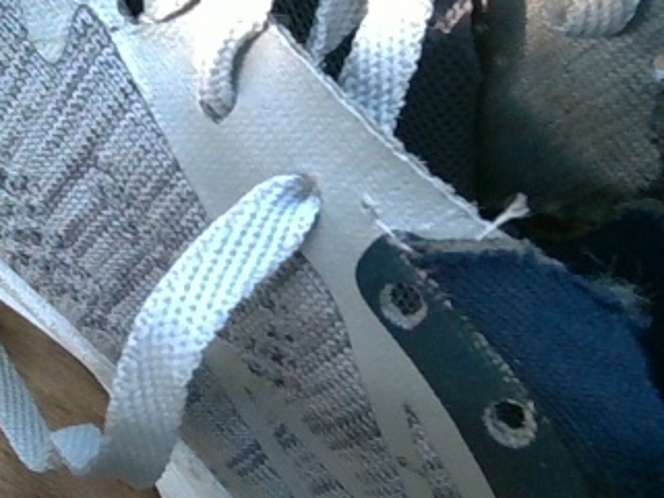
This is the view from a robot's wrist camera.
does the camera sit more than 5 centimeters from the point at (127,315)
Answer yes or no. Yes
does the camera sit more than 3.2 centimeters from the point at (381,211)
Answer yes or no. Yes
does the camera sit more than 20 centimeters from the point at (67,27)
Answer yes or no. No
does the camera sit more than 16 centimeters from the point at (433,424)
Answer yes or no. No
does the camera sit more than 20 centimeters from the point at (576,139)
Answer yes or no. No
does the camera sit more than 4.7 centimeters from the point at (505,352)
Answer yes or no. Yes
